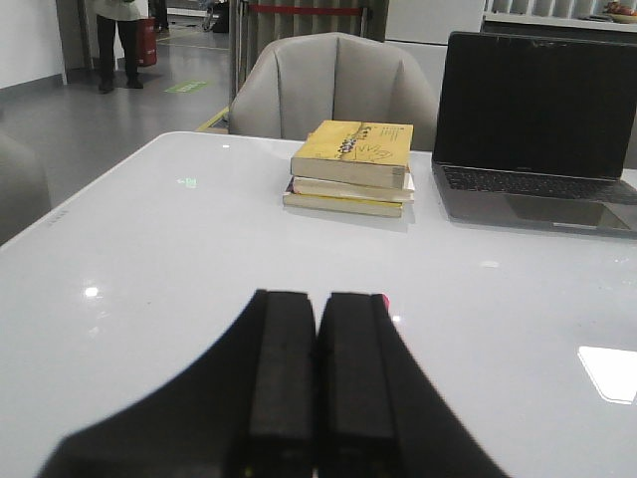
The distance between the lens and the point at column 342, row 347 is 9 centimetres.
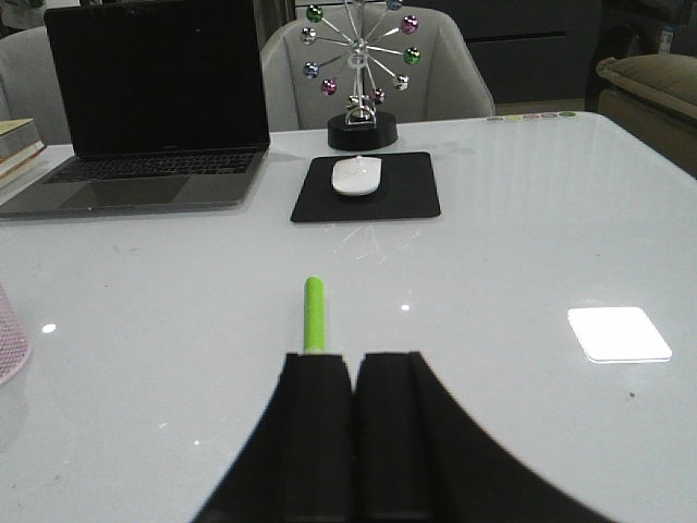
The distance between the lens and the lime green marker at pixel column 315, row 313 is 41 centimetres.
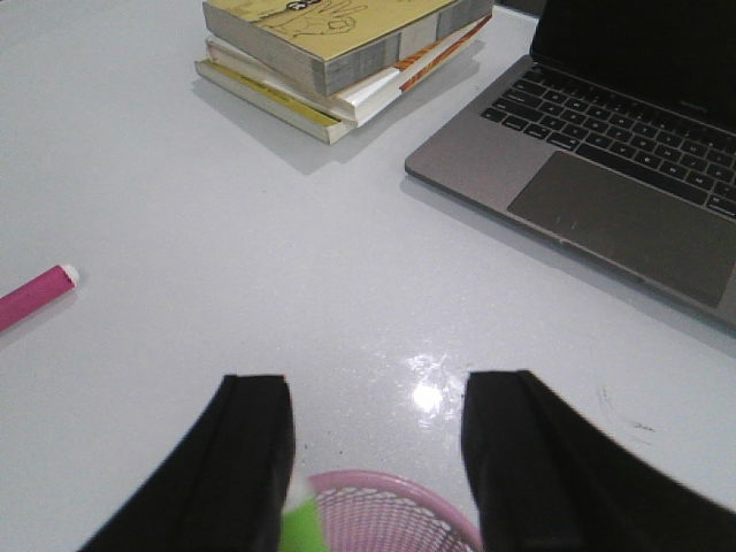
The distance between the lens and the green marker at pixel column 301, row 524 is 14 centimetres.
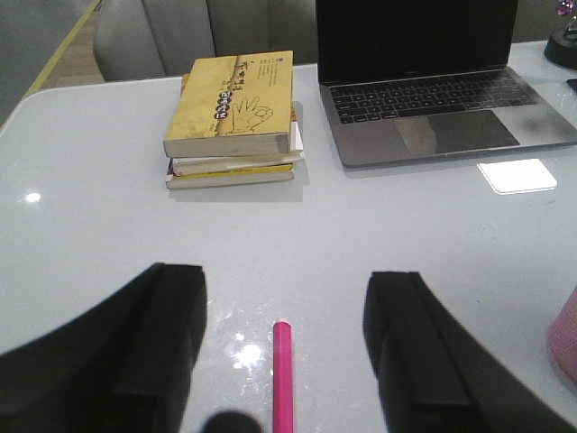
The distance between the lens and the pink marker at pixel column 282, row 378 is 34 centimetres.
